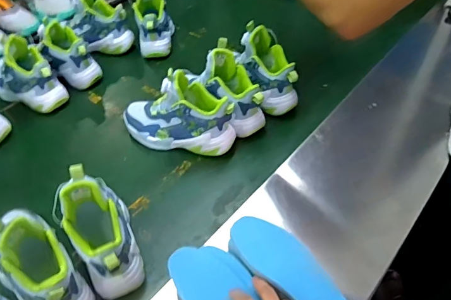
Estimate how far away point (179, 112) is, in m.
0.707
